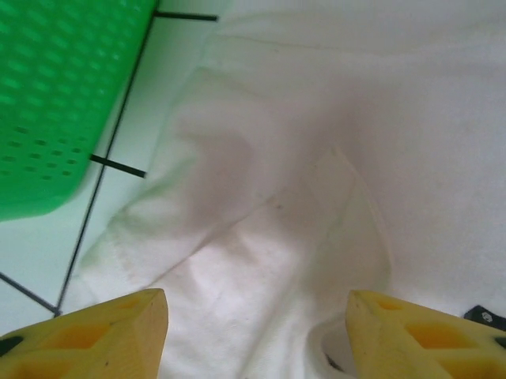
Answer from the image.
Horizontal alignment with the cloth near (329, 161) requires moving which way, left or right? right
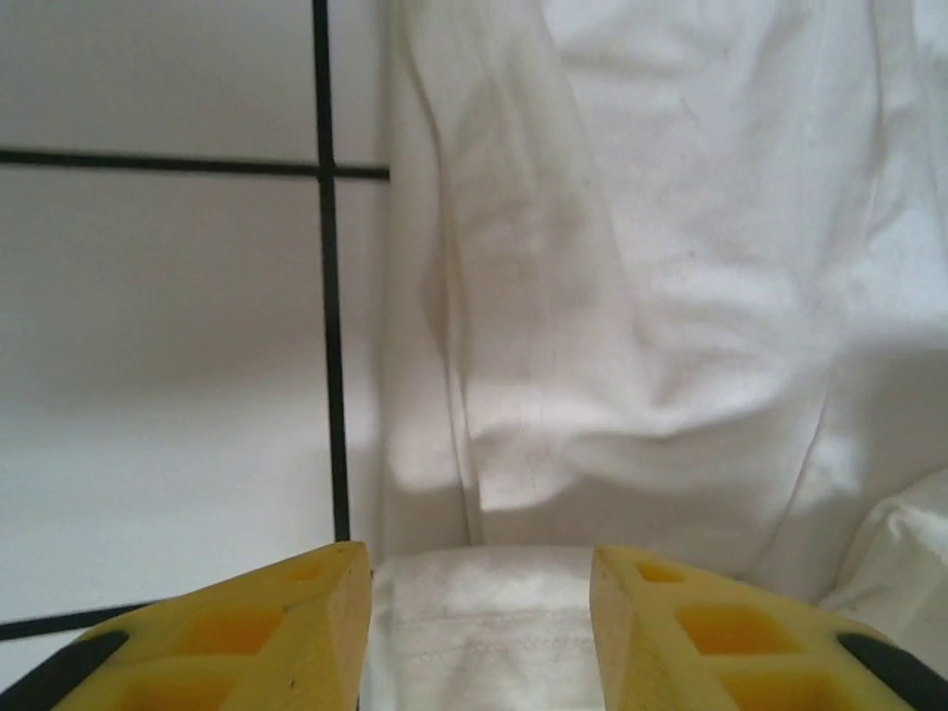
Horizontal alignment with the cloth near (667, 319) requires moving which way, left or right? right
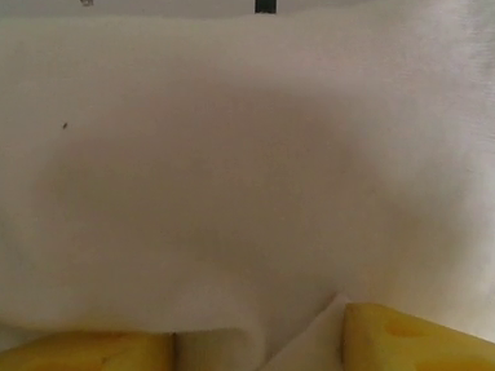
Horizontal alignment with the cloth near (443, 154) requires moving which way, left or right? right
